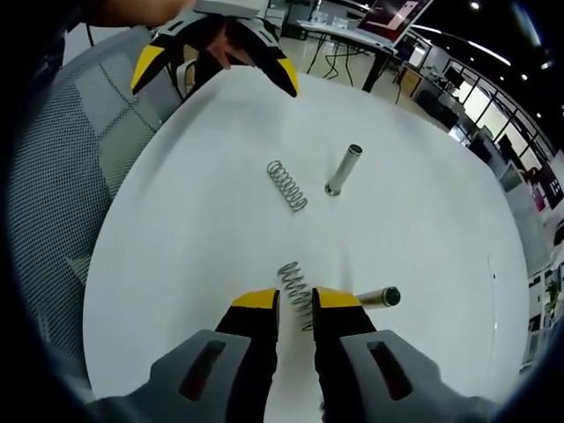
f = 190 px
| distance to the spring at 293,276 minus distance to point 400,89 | -3229mm |
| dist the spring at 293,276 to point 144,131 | 263mm |
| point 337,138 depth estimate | 236mm |
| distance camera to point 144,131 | 185mm |
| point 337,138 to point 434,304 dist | 238mm |
